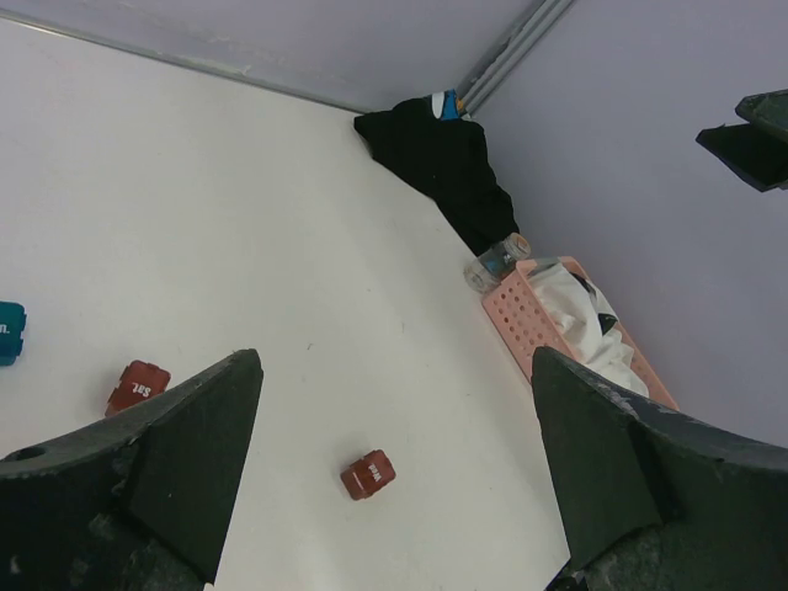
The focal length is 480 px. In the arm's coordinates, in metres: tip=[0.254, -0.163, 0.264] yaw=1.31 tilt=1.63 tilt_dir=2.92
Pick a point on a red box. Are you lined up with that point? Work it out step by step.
Red box: pixel (143, 381)
Going straight down, the gripper lands at: (162, 557)
Offset right in the image ~ -0.051 m
Offset up in the image ~ 0.096 m
Image right, in the arm's axes = (cos(yaw), sin(yaw)) = (cos(1.31), sin(1.31)) = (0.258, 0.966)
Image up, in the arm's axes = (-sin(yaw), cos(yaw)) = (-0.966, 0.258)
Move = offset right * image right + offset up * image up = -0.051 * (0.258, 0.966) + 0.096 * (-0.966, 0.258) = (-0.106, -0.024) m
New position = tip + move = (0.254, -0.163) + (-0.106, -0.024) = (0.148, -0.187) m
Length of the move = sqrt((-0.106)**2 + (-0.024)**2) = 0.109 m
Lined up (within 0.02 m)? 0.109 >= 0.02, so no
